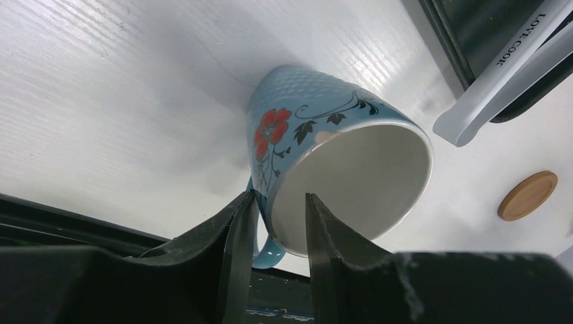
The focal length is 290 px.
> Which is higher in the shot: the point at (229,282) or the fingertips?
In the shot, the fingertips appear higher than the point at (229,282).
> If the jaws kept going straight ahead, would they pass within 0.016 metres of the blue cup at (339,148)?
no
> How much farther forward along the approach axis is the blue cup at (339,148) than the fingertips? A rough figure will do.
Around 0.04 metres to go.
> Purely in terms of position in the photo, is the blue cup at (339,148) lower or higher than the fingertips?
In the photo, the blue cup at (339,148) appears higher than the fingertips.
